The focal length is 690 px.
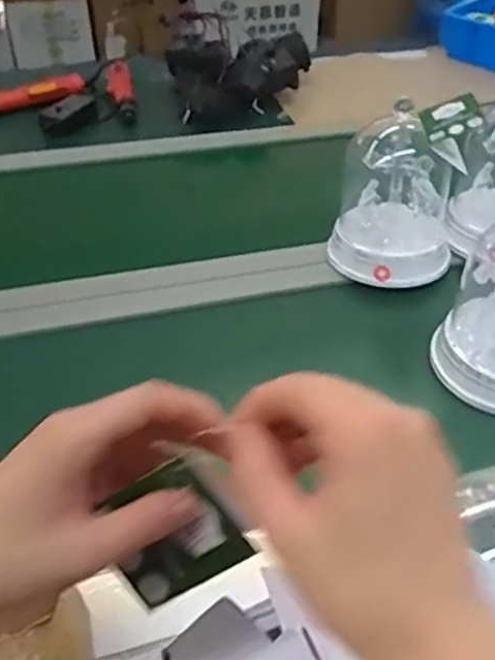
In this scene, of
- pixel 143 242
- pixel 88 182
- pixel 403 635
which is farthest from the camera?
pixel 143 242

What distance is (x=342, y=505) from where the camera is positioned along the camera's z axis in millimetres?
254

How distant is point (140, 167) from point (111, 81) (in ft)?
0.672

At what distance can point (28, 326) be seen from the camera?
799 millimetres

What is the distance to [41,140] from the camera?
115.7 centimetres

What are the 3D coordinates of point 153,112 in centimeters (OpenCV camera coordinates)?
(-16.2, -37.7, 118.0)

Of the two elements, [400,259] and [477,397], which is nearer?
[477,397]

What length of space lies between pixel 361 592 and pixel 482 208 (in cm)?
78.0

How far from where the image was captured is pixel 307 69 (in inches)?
50.45

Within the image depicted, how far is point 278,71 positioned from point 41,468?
1023 millimetres

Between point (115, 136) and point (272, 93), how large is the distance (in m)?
0.286

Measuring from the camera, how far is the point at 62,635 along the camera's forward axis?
0.522 meters

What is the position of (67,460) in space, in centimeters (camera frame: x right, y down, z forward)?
(-7.8, 5.6, 30.7)

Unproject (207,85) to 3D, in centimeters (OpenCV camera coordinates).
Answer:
(-6.8, -41.9, 116.2)

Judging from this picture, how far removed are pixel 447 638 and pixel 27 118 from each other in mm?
1164

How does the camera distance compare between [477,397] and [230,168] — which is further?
[230,168]

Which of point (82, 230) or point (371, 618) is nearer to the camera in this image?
point (371, 618)

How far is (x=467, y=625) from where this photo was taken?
0.238m

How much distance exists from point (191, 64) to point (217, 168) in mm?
185

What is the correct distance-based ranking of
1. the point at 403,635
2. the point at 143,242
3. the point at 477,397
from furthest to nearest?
the point at 143,242 > the point at 477,397 > the point at 403,635

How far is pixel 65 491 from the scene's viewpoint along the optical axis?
12.02 inches

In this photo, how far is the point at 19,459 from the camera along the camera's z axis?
0.309 m

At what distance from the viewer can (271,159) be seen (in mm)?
1184
